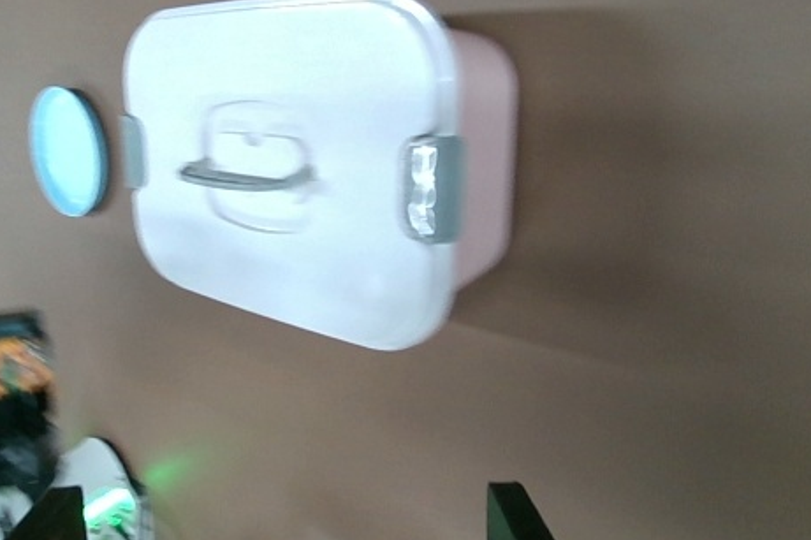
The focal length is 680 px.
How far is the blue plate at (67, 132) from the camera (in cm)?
101.7
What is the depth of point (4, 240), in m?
1.233
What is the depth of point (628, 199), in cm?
48.8
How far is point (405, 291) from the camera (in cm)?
44.2
